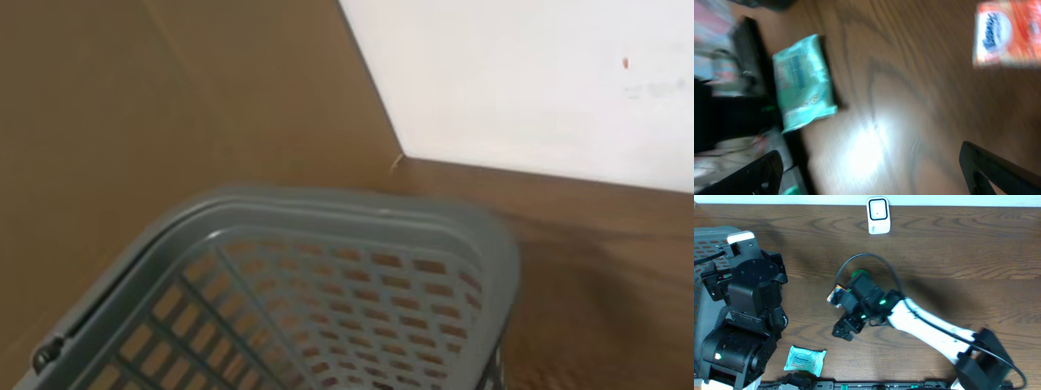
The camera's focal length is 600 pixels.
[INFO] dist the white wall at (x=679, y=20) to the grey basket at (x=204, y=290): 482 mm.
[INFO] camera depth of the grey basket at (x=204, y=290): 496 mm.
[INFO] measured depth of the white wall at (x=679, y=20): 516 mm.
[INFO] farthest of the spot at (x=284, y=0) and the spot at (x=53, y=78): The spot at (x=284, y=0).
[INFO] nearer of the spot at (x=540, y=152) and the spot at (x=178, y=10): The spot at (x=178, y=10).
